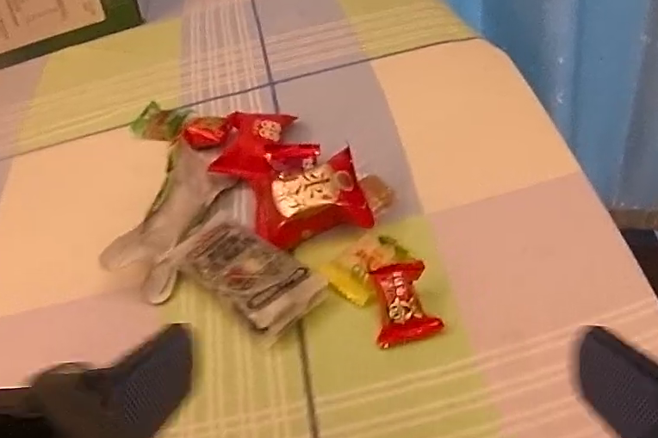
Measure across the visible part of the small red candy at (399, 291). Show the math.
Real size ≈ 3.8 cm
Endpoints: (392, 263), (412, 340)
Apparent size = √((412 - 392)² + (340 - 263)²) = 80 px
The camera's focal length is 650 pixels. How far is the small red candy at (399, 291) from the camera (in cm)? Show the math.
Depth = focal length · real size / apparent size = 650 · 3.8 / 80 = 30.9 cm
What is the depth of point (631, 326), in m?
0.286
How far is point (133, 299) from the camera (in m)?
0.340
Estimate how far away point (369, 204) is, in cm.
35.5
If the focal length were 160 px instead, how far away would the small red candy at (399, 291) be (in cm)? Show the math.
Depth = focal length · real size / apparent size = 160 · 3.8 / 80 = 7.6 cm
